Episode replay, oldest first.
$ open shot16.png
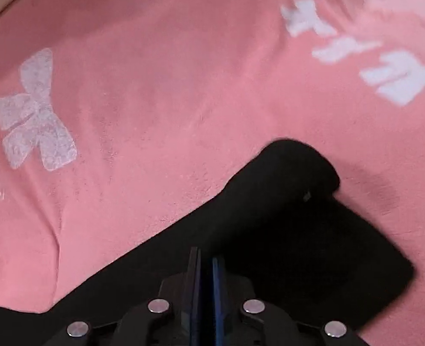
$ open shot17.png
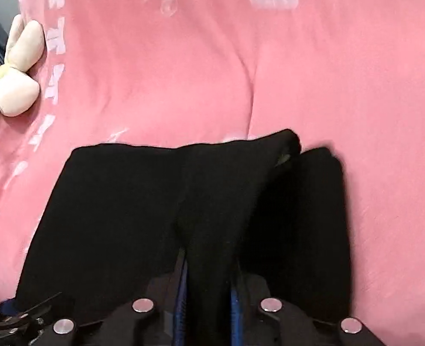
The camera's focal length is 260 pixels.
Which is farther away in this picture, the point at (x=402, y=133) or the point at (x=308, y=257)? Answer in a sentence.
The point at (x=402, y=133) is farther.

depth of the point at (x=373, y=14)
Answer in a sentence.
I'd estimate 338 mm.

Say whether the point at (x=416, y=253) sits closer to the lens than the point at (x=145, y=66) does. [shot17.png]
yes

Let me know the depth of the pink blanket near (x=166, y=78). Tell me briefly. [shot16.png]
432 mm or so.

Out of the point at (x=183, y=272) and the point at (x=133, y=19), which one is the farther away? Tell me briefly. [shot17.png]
The point at (x=133, y=19), I'd say.

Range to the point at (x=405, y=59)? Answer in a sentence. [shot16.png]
It's about 216 mm away.

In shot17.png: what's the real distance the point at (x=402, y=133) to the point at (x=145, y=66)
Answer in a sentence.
That's roughly 487 mm.

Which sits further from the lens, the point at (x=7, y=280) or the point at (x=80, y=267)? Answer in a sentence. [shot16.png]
The point at (x=7, y=280) is farther.

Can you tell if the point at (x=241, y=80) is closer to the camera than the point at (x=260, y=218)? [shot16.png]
no

